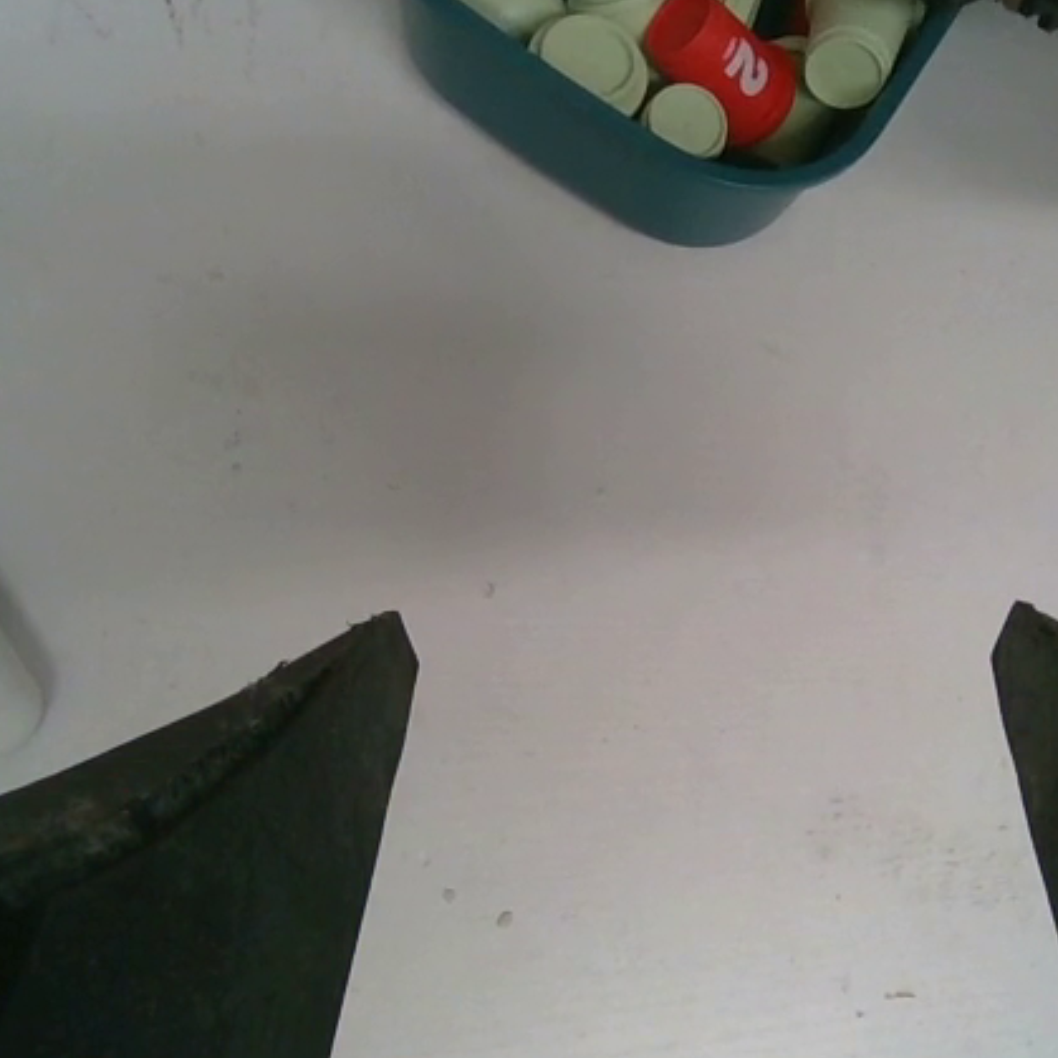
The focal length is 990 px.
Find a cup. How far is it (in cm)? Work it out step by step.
Pixel: (698, 41)
Endpoints: (667, 1), (781, 122)
Apparent size = √((781 − 667)² + (122 − 1)²) = 166 px
Actual size ≈ 4.9 cm
Depth = focal length × actual size / apparent size = 990 × 4.9 / 166 = 29.2 cm
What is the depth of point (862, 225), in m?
0.347
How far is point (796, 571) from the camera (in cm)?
31.3
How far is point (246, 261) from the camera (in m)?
0.295
